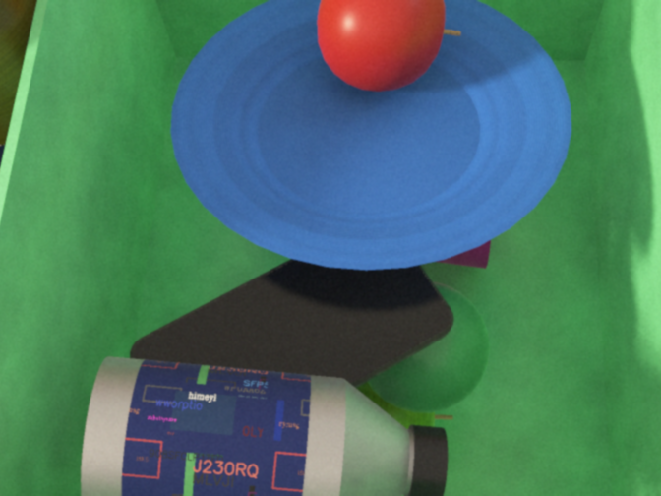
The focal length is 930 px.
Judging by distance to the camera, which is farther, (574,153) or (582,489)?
(574,153)

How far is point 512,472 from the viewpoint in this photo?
0.55 metres

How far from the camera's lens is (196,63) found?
1.636 ft

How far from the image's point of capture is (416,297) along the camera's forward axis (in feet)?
1.45

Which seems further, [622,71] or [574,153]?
[574,153]

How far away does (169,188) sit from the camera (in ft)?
2.08

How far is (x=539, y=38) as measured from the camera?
2.080 feet

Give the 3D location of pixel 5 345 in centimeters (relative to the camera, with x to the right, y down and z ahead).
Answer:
(-13.8, 4.2, 39.3)

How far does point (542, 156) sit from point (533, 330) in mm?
157

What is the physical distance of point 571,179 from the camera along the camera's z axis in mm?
618

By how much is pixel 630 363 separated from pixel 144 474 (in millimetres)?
280

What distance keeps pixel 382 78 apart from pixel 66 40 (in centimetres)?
15.7

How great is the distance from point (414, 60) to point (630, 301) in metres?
0.18

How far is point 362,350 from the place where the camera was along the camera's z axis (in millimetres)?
428

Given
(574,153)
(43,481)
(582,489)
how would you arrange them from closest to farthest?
(43,481)
(582,489)
(574,153)

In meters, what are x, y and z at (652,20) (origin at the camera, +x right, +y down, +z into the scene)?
(0.163, -0.116, 0.477)

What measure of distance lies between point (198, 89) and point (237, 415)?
0.21 meters

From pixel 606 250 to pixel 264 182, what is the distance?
229 mm

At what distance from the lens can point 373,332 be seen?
0.43 meters

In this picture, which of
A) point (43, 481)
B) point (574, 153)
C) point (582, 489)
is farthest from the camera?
point (574, 153)

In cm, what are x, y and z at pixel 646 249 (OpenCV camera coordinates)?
(16.0, 0.1, 47.6)

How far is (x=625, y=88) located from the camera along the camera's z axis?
1.748 ft
